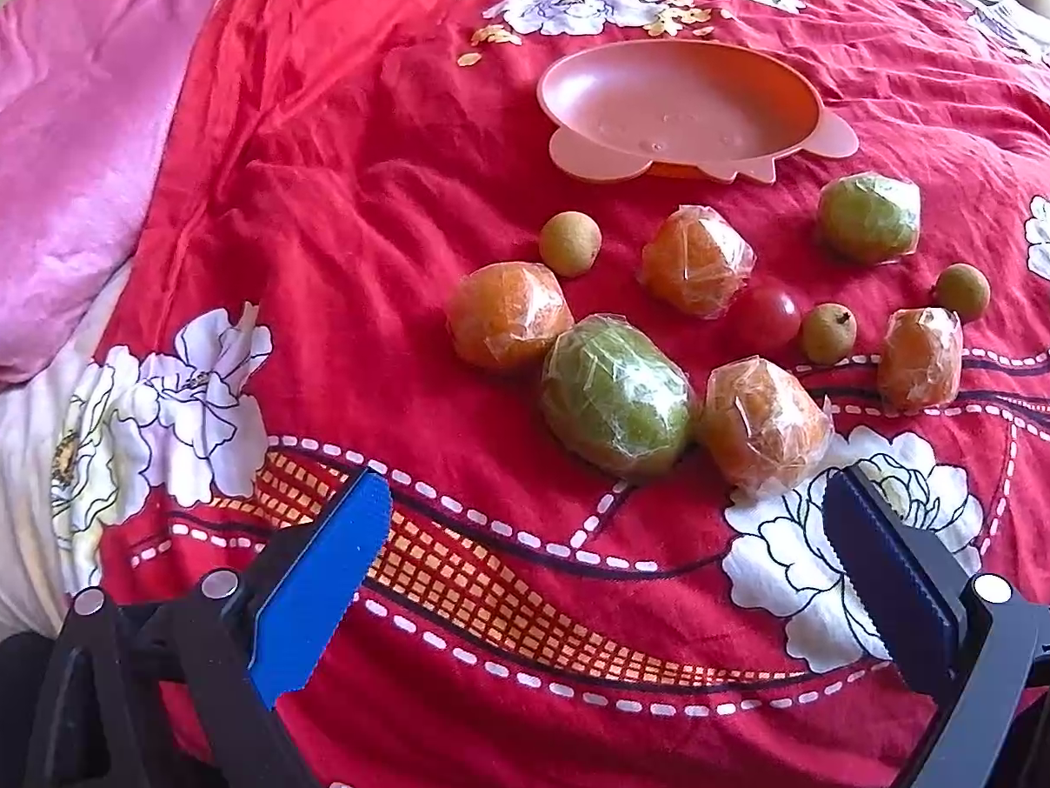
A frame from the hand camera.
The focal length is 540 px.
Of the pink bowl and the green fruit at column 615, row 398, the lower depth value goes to the green fruit.
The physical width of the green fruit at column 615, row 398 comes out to 50 millimeters.
